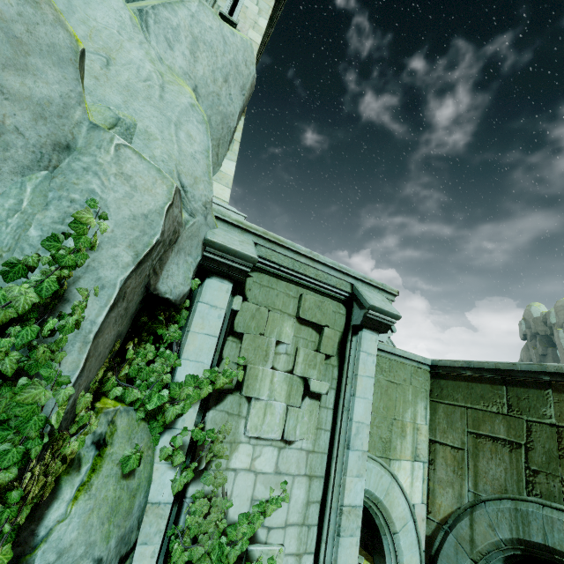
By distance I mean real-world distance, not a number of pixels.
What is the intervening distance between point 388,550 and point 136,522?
568 cm

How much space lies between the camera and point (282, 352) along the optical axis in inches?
218

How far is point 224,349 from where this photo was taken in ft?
16.4

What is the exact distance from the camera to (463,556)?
5.77 meters

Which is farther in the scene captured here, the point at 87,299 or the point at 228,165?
the point at 228,165

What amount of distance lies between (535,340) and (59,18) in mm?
60020

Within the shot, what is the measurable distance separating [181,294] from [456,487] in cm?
741

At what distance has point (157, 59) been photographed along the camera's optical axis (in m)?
4.34

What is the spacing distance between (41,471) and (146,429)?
5.00 feet

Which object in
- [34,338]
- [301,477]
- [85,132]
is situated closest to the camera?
[34,338]

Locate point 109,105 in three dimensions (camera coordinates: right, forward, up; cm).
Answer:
(-222, 363, 228)

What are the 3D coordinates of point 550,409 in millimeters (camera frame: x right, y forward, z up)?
(5211, 5477, -2473)

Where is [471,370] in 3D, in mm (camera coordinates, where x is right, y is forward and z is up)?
(4608, 6875, -2159)

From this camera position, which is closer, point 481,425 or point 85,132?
point 85,132

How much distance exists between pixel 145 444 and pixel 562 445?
23.5 feet

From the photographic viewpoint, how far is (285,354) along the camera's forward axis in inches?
219

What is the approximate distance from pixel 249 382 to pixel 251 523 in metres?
2.12

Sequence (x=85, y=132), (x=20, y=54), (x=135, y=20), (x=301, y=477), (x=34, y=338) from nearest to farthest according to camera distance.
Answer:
(x=34, y=338) → (x=20, y=54) → (x=85, y=132) → (x=135, y=20) → (x=301, y=477)

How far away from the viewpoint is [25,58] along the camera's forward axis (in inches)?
93.7

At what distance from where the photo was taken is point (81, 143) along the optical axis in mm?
2787

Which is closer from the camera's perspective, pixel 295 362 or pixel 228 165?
pixel 295 362

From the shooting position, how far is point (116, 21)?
403cm

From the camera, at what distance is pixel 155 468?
3.85 meters
